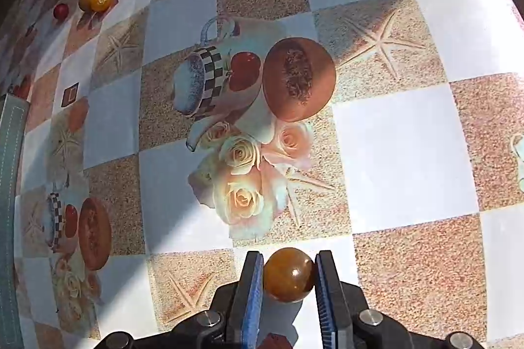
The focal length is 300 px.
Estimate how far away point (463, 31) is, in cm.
13.2
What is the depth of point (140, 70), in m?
0.193
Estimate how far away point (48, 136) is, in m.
0.220
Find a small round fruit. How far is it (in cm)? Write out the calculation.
Pixel: (288, 274)
Endpoints: (288, 247), (288, 303)
Size in pixels = 303 - 247 = 56 px
Real size ≈ 2.3 cm
Depth = focal length · real size / size in pixels = 300 · 2.3 / 56 = 12.3 cm
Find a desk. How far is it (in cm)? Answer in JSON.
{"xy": [402, 164], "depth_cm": 13.8}
